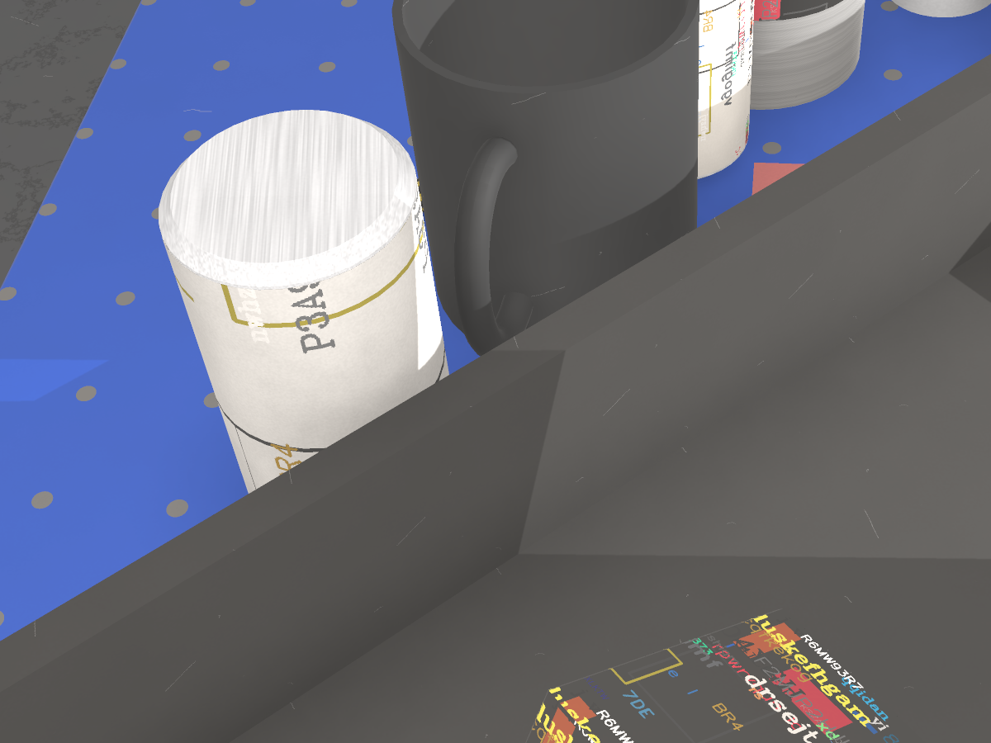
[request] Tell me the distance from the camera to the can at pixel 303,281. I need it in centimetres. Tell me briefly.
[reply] Depth: 37.1 centimetres.
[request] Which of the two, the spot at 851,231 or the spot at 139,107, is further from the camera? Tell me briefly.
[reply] The more distant is the spot at 139,107.
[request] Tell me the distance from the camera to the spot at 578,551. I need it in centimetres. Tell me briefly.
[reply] I'd estimate 45.2 centimetres.
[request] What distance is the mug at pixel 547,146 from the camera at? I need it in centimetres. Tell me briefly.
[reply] Maybe 43.8 centimetres.
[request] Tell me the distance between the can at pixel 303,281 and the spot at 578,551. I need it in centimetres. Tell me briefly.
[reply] It's about 13.0 centimetres.
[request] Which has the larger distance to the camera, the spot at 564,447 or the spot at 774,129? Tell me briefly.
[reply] The spot at 774,129 is further away.
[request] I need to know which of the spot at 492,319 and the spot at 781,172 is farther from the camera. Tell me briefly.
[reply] The spot at 781,172 sits farther back.
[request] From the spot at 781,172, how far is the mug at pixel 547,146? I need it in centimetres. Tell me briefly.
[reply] They're about 12.7 centimetres apart.
